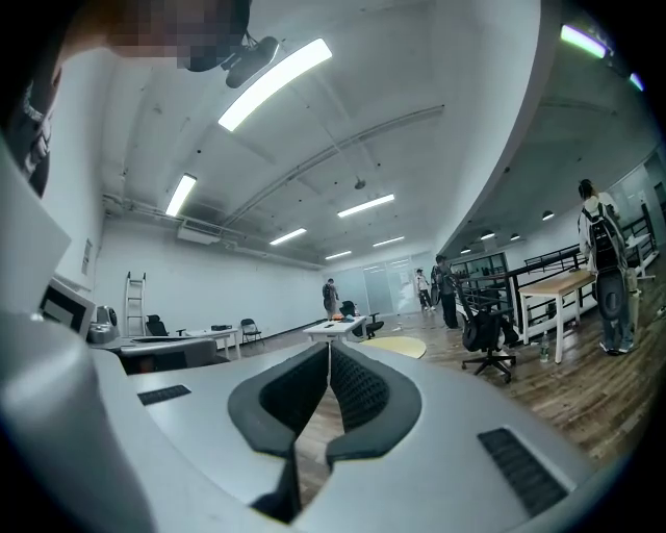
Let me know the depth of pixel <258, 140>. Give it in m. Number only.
1.91
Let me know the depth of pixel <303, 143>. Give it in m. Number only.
2.15
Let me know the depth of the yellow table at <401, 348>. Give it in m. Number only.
1.01
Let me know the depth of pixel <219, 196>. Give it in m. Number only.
2.84
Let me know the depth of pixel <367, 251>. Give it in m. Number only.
6.61
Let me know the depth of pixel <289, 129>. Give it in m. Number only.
1.87
